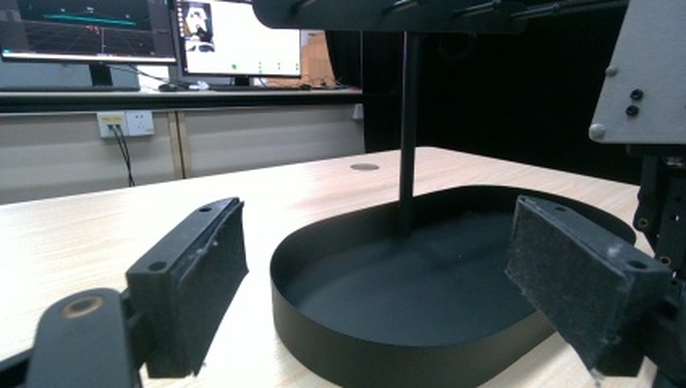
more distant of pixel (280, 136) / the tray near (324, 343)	pixel (280, 136)
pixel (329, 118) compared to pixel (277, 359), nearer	pixel (277, 359)
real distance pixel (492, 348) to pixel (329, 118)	159.7 cm
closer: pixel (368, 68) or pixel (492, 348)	pixel (492, 348)
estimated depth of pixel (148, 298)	6.6 cm
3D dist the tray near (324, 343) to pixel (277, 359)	3.9 cm
